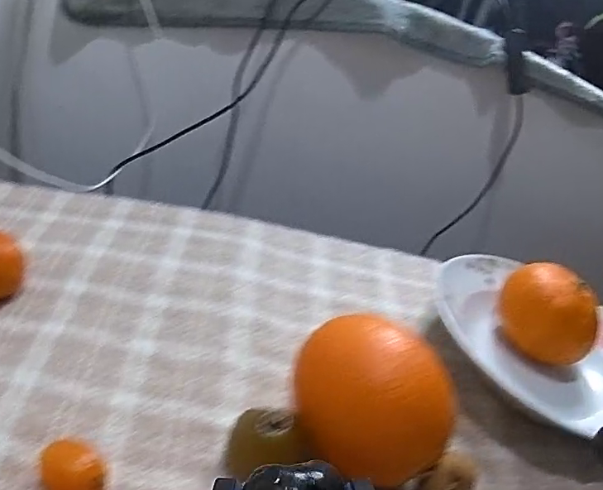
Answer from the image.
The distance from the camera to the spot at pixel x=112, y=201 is 14.3 in.
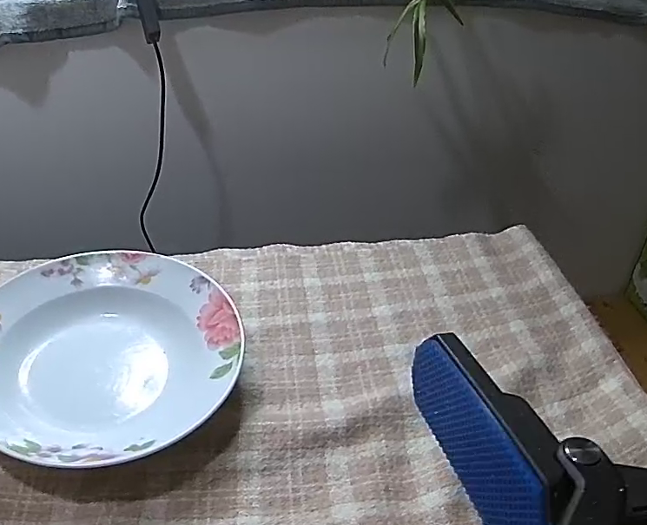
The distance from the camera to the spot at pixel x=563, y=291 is 15.6 in.
